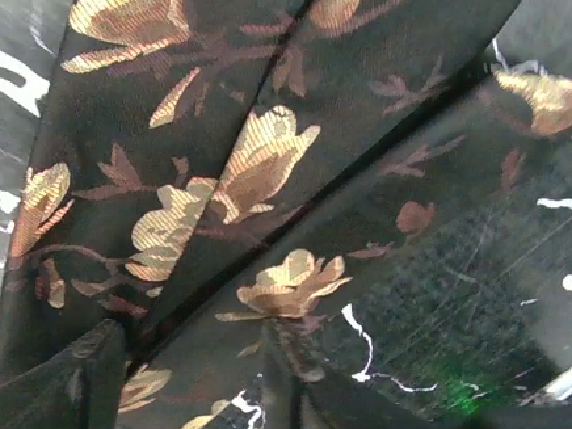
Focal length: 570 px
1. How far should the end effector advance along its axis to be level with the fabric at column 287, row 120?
0.6 in
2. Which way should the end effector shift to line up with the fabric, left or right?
right
